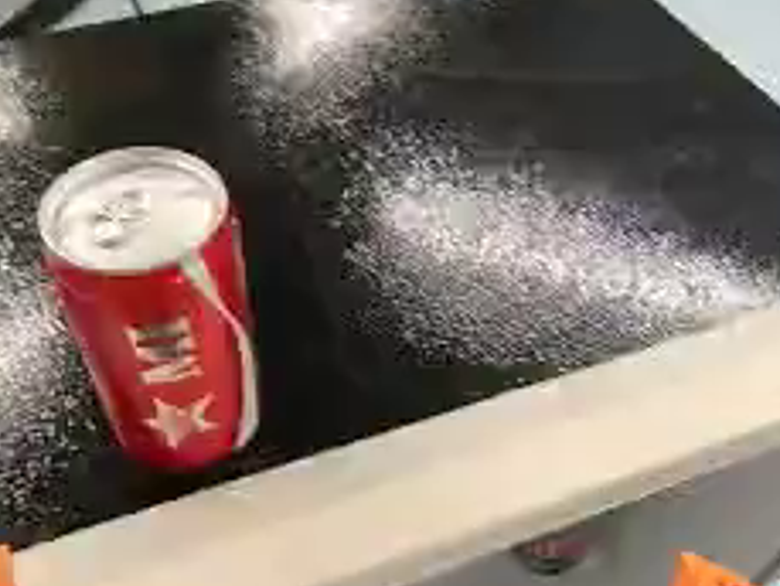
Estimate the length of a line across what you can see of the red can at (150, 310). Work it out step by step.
Real size ≈ 11.6 cm
Opposite edges: (125, 147), (175, 470)
Size in pixels = √((175 − 125)² + (470 − 147)²) = 327 px
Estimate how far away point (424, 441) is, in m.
0.31
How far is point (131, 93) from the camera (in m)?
0.45
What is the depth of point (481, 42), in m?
0.48
